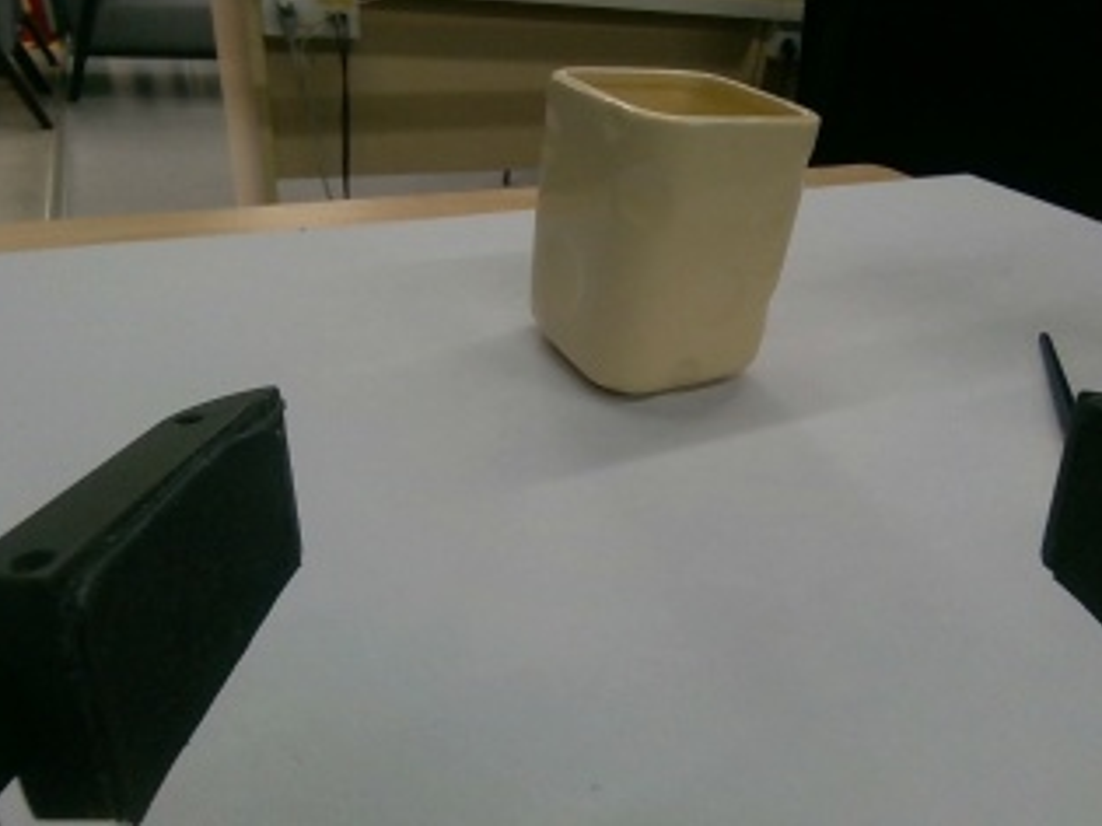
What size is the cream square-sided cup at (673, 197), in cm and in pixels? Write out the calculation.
Real size ~ 13.7 cm
Edge pixels: (655, 389), (686, 72)
Size in pixels = sqrt((686 - 655)**2 + (389 - 72)**2) = 319 px
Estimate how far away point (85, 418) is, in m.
0.26
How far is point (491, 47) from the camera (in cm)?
159.9
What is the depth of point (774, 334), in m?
0.38
